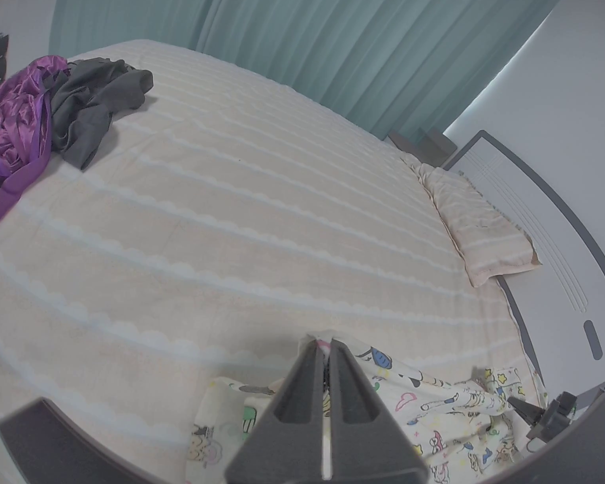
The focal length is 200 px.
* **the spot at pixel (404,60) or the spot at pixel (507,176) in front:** The spot at pixel (507,176)
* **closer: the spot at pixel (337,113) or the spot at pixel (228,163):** The spot at pixel (228,163)
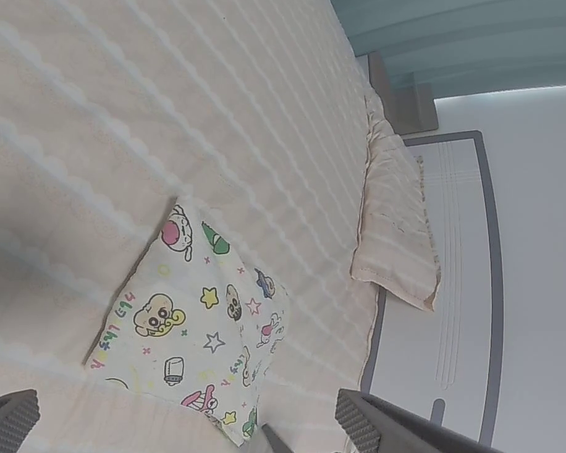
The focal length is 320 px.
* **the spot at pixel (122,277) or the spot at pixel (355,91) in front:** The spot at pixel (122,277)
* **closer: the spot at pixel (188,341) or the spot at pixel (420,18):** The spot at pixel (188,341)
